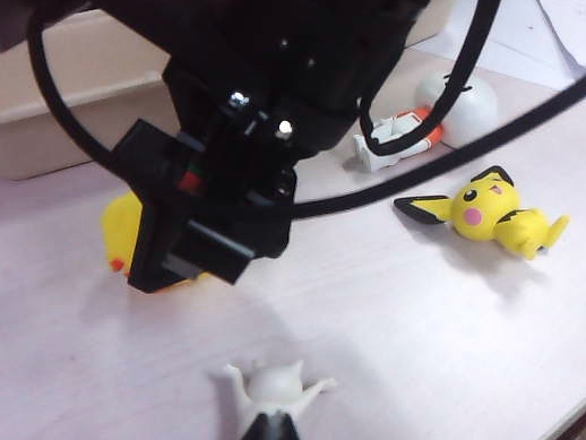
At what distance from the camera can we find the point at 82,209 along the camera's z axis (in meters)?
0.278

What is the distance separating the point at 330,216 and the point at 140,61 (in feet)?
0.619

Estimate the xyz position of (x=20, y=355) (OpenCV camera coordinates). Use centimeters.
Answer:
(-11.0, 5.5, 21.6)

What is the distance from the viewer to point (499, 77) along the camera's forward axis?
356 millimetres

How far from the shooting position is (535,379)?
0.194 meters

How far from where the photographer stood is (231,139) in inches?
5.71

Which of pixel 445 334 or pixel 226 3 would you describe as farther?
pixel 445 334

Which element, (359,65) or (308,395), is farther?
(308,395)

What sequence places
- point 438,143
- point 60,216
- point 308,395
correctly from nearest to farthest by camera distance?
1. point 308,395
2. point 60,216
3. point 438,143

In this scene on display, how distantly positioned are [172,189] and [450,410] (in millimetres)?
129

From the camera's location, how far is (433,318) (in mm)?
216

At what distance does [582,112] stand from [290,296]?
0.231 meters

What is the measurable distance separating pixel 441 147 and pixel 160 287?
0.181m

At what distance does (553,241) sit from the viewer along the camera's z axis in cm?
22.2

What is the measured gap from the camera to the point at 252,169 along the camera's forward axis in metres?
0.148

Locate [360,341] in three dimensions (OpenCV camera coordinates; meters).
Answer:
(0.028, 0.050, 0.211)

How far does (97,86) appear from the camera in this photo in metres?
0.357

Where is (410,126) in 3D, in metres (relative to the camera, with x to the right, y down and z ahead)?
(0.066, -0.053, 0.287)

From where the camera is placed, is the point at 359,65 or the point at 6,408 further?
the point at 6,408

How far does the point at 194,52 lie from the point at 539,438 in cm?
17.2

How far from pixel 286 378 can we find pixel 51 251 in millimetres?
142

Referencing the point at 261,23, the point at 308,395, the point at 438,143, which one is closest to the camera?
the point at 261,23

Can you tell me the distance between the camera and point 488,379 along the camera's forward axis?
0.639 ft
